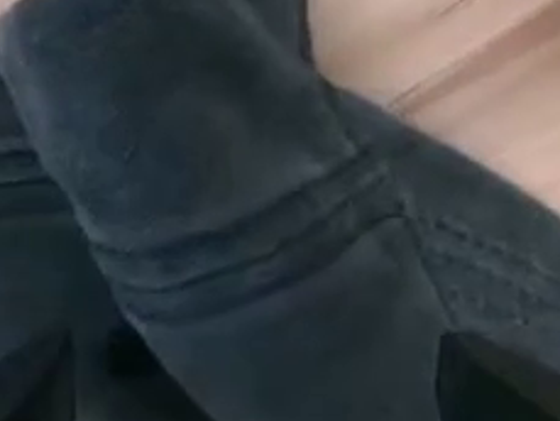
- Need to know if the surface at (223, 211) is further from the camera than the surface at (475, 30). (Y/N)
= N
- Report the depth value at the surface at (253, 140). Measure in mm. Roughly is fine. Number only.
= 117
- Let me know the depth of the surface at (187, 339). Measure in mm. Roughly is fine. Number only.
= 117
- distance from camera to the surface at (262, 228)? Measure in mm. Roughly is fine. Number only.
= 118
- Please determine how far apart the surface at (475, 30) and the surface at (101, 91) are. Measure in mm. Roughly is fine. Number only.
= 73
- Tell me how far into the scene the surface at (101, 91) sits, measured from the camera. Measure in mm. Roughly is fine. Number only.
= 107
